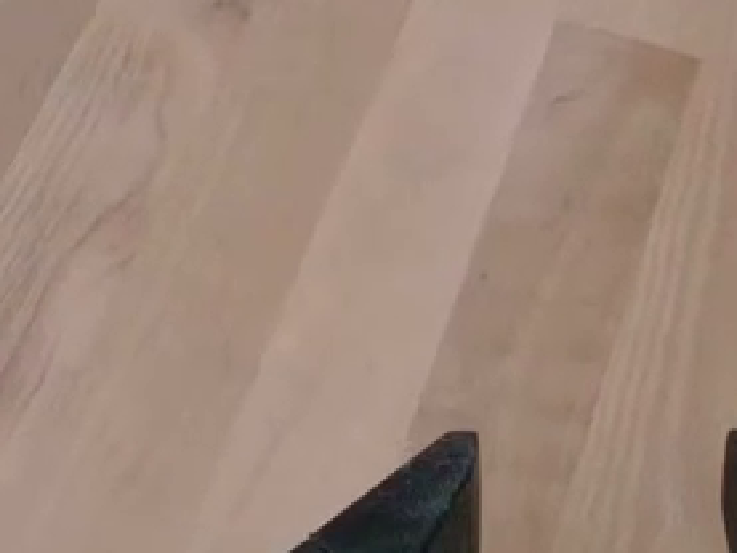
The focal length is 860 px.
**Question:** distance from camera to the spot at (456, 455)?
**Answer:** The camera is 9.7 centimeters from the spot at (456, 455).

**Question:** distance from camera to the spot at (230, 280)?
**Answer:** The camera is 26.1 centimeters from the spot at (230, 280).

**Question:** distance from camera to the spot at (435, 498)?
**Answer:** The camera is 8.3 centimeters from the spot at (435, 498).

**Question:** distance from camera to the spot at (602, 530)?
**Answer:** The camera is 22.3 centimeters from the spot at (602, 530).

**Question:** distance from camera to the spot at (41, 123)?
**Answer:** The camera is 28.6 centimeters from the spot at (41, 123).

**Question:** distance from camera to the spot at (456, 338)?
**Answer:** The camera is 24.6 centimeters from the spot at (456, 338).

